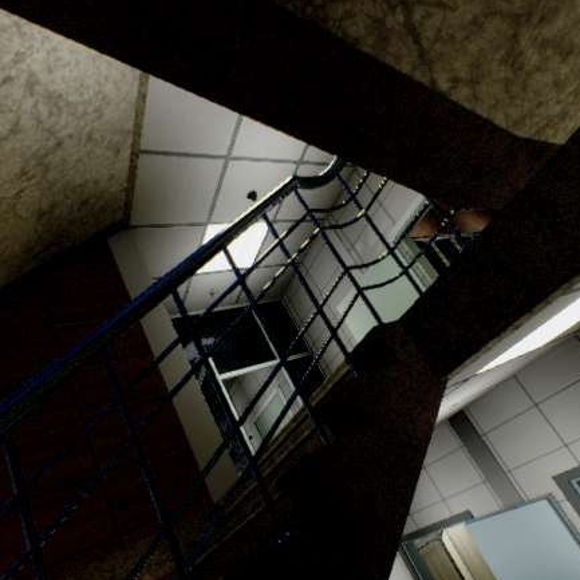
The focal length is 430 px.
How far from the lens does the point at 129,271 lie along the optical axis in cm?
479

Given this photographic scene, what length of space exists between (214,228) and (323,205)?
1.70 metres

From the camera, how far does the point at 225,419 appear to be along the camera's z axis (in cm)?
559

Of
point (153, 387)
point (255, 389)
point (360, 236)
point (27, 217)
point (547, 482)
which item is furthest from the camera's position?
point (255, 389)

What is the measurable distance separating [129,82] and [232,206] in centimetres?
208

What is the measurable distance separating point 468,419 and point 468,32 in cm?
503

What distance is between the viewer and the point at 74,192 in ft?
13.3

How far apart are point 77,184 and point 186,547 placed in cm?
319

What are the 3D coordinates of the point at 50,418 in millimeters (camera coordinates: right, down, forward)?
(-1945, 1074, 3550)

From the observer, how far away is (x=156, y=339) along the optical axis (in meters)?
4.35

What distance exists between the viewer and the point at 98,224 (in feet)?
15.2

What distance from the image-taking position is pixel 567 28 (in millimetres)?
889

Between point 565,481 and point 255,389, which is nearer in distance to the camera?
point 565,481

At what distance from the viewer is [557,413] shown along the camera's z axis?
13.7 ft

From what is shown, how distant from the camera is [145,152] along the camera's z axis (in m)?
4.61

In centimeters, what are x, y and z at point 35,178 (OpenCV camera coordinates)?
(-193, -82, 357)

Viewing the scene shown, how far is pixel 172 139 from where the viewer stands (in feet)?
15.2

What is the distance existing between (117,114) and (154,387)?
7.86 feet

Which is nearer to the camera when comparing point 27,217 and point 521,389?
point 27,217

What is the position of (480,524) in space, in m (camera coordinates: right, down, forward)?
(2.40, 2.97, 4.93)

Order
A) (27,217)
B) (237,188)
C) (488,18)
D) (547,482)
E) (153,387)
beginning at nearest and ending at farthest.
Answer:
(488,18) → (27,217) → (153,387) → (547,482) → (237,188)

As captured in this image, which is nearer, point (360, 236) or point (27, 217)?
point (27, 217)

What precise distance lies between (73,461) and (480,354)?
10.7 ft
